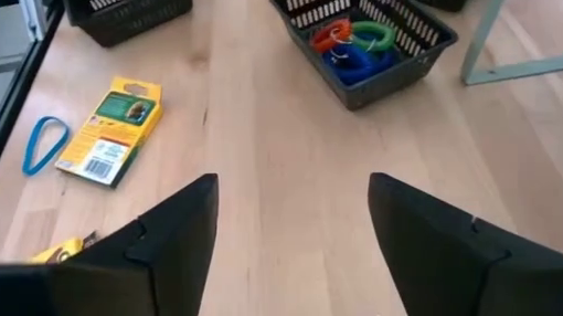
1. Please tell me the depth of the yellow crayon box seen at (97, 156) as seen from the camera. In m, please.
Roughly 0.346m.
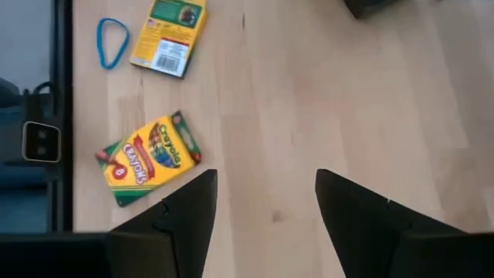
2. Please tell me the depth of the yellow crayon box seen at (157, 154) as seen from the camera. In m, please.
Roughly 0.292m.
